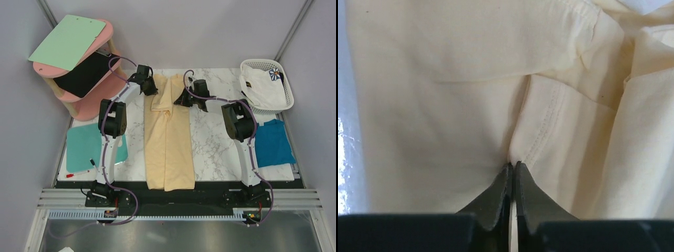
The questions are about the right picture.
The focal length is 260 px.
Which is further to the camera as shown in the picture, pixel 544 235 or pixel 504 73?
pixel 504 73

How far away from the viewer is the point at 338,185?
4.76 inches

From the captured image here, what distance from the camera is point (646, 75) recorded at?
0.132 meters

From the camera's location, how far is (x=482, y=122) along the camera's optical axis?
13.7cm

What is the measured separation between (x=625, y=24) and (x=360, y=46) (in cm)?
14.4

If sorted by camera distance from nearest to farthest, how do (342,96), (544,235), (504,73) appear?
(544,235) → (342,96) → (504,73)

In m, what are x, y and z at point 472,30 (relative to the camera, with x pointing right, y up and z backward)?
(-0.016, 0.046, -0.126)

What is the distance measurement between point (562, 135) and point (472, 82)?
0.061 m

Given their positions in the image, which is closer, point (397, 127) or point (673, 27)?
point (397, 127)

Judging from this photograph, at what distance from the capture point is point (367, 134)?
0.393 feet

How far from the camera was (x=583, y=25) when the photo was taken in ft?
0.462

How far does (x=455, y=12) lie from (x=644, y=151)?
0.116m

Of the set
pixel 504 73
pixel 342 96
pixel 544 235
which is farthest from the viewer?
pixel 504 73

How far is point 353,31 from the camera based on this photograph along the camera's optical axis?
110 mm

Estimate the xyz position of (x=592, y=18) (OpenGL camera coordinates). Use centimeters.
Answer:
(4.8, 5.9, -14.3)

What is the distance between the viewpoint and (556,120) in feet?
0.487

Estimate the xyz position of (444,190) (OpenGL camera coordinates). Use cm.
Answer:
(-3.3, -3.5, -13.8)

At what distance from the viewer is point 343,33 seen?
0.363 ft

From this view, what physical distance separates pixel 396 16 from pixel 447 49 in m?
0.025

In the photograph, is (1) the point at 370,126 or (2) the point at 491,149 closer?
(1) the point at 370,126

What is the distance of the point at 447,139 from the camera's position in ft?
0.435

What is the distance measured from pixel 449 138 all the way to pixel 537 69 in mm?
59

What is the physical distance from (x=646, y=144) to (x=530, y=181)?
6.7 centimetres
